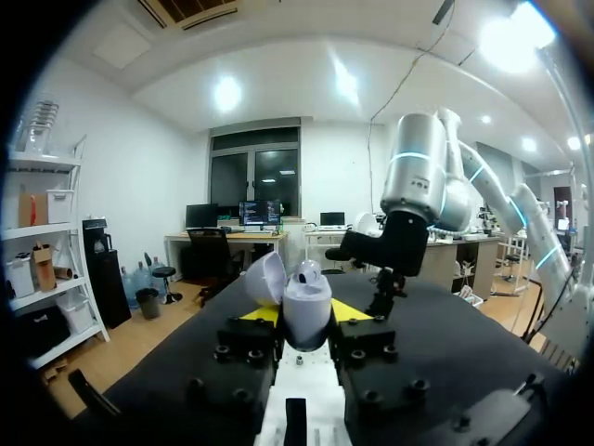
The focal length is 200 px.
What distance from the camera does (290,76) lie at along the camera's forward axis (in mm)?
1729

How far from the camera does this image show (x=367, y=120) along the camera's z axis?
2763 millimetres

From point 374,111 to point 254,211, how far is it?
231.6 centimetres

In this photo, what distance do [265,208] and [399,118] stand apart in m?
2.525

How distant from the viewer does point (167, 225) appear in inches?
90.48

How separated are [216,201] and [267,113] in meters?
1.708

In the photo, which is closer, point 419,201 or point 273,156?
point 419,201

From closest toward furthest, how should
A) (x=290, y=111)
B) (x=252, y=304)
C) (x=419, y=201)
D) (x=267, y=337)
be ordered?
1. (x=267, y=337)
2. (x=419, y=201)
3. (x=252, y=304)
4. (x=290, y=111)

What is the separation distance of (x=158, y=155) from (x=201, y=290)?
192.5 cm

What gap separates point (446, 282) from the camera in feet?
4.369

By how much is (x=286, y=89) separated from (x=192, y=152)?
75.43 inches

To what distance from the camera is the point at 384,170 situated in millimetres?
2842

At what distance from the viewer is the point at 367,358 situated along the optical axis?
6.2 cm

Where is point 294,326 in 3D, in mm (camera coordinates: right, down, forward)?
(-6, 52, 93)

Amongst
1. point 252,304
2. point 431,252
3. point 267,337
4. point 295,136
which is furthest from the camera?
point 295,136

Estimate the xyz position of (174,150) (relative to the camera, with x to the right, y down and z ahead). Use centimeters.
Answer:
(-200.7, -117.3, 231.4)

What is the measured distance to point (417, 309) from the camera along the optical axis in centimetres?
37.5

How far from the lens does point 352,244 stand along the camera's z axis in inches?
10.05

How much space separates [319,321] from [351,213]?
9.596 feet

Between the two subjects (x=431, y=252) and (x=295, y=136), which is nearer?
(x=431, y=252)

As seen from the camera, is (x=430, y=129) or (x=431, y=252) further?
(x=431, y=252)

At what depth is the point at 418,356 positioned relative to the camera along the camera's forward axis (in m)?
0.222

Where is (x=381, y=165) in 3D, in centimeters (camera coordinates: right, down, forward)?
(121.3, -97.5, 284.4)
